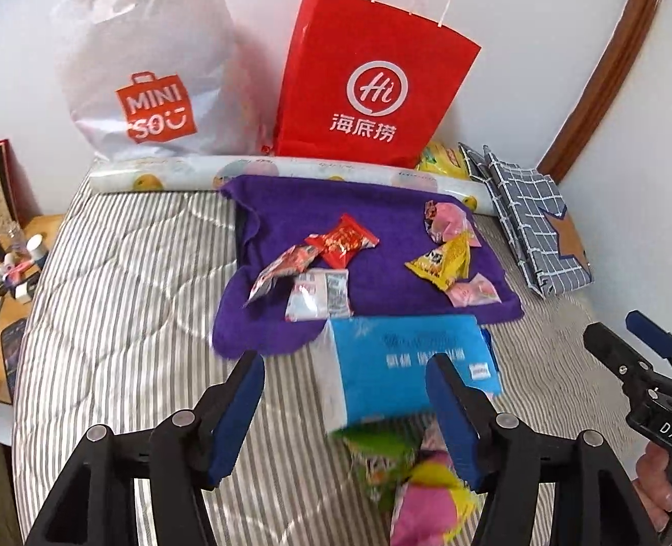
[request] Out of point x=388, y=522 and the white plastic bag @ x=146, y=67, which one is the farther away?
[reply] The white plastic bag @ x=146, y=67
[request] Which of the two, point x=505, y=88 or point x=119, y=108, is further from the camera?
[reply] Point x=505, y=88
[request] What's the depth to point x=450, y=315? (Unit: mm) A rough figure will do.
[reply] 284 mm
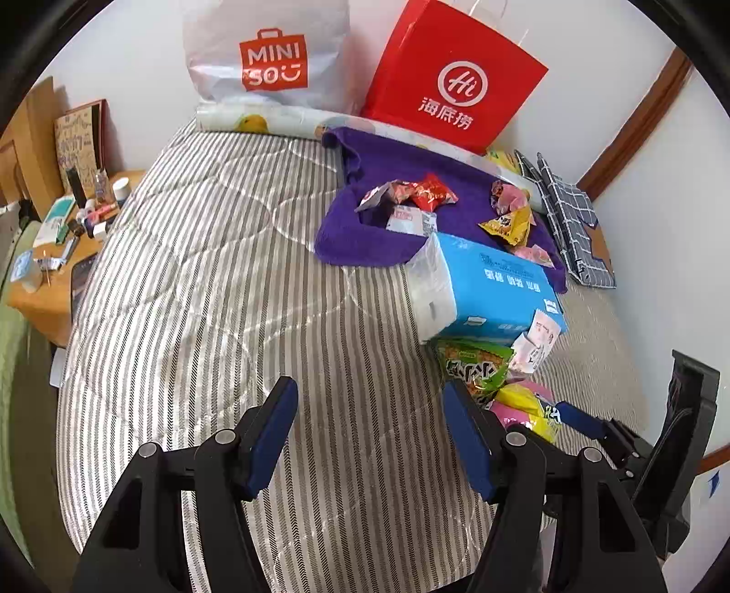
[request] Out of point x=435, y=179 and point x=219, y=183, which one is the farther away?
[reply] Point x=435, y=179
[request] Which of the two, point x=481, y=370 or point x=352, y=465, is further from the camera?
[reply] Point x=481, y=370
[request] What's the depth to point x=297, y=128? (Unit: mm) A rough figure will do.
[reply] 314 mm
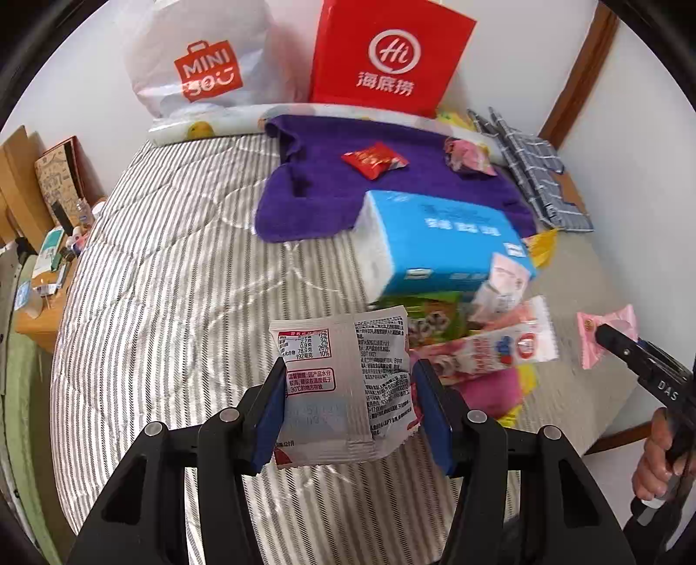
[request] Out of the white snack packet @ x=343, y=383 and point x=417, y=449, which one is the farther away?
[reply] Point x=417, y=449
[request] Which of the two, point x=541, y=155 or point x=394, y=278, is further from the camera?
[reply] Point x=541, y=155
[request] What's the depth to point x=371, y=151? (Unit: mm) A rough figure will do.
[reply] 305 mm
